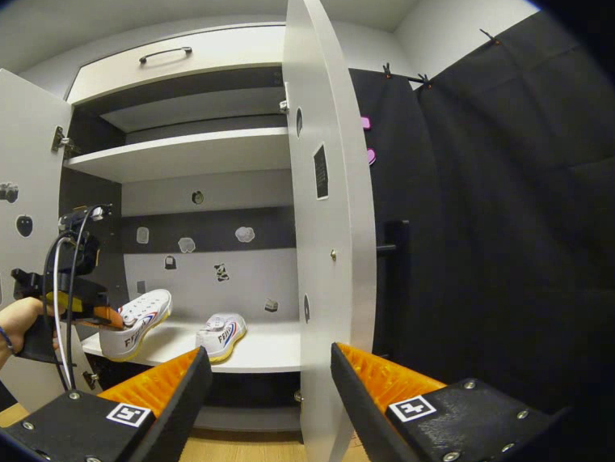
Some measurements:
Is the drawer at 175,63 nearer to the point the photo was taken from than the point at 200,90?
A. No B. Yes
B.
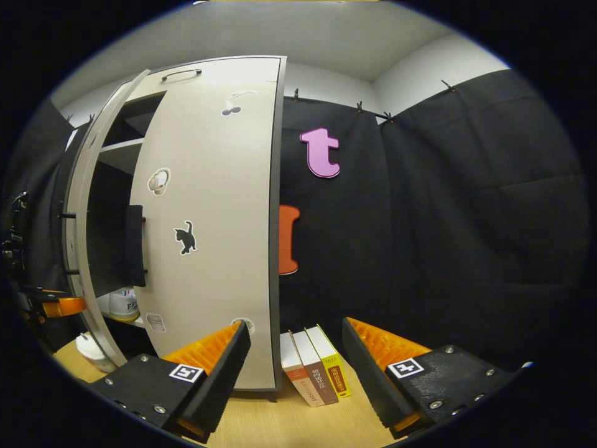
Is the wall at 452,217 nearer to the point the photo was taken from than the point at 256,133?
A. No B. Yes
A.
